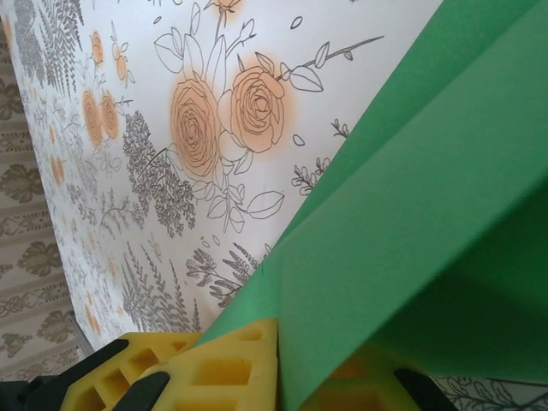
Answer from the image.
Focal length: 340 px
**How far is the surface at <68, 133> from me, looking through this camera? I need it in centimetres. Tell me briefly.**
Close to 30.7cm.

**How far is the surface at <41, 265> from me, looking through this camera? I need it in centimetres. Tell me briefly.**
Close to 61.2cm.

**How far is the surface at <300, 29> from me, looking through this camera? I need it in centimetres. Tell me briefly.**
Close to 8.5cm.

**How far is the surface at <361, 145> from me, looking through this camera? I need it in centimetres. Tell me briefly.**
Close to 7.4cm.

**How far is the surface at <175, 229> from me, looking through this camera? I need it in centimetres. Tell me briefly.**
Close to 17.1cm.

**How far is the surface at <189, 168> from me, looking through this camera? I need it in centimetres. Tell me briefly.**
Close to 14.5cm.

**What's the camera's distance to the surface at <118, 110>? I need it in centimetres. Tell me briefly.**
19.6cm.

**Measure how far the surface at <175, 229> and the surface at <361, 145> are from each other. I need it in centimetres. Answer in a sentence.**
My estimate is 12.3cm.

